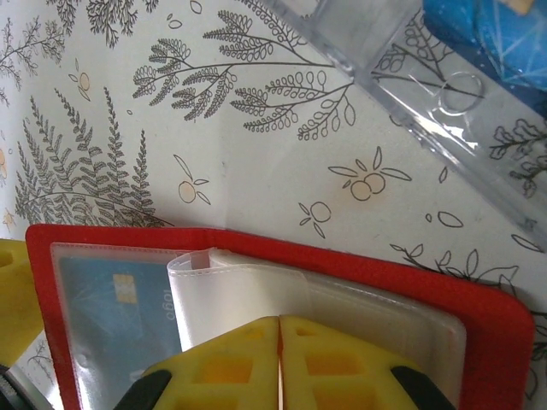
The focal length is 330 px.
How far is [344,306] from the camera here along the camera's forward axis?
8.4 centimetres

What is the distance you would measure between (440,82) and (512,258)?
0.038 m

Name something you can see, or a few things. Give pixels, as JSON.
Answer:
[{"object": "clear rack", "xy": [427, 128]}, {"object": "clear sleeve", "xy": [240, 286]}]

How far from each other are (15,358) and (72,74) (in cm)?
13.0

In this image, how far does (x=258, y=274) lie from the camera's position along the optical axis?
0.312 feet

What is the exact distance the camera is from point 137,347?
125 mm

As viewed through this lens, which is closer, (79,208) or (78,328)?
(78,328)

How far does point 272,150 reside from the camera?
0.093 m

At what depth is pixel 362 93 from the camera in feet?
0.249

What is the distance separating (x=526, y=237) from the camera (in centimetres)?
6.4

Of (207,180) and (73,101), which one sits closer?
(207,180)

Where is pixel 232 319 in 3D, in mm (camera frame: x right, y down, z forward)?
(-13, 35, 101)

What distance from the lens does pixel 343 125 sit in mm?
80

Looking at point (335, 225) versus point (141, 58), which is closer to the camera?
point (335, 225)

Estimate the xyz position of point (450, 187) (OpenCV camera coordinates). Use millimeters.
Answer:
(37, -4, 69)

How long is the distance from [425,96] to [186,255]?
0.081 meters

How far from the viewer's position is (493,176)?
0.065m
